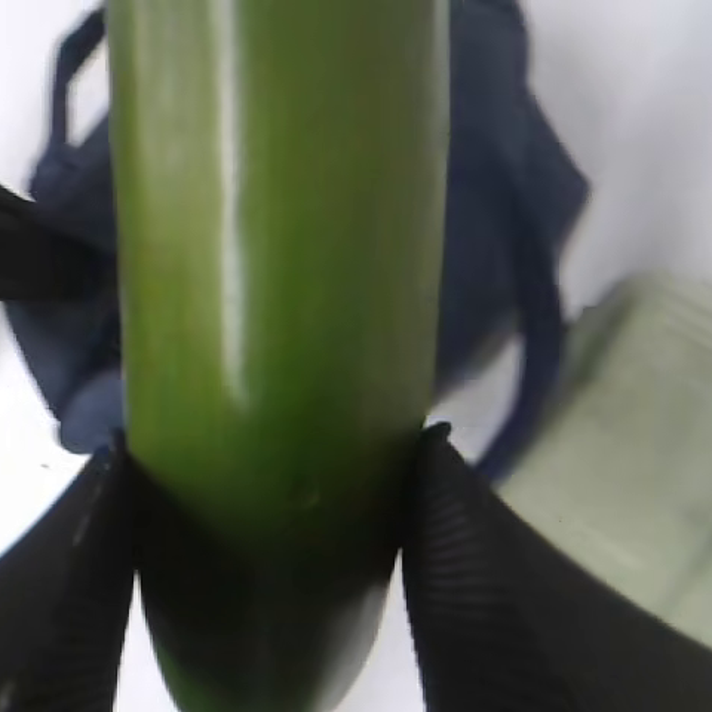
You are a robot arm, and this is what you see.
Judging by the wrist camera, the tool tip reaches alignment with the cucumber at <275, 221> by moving up.
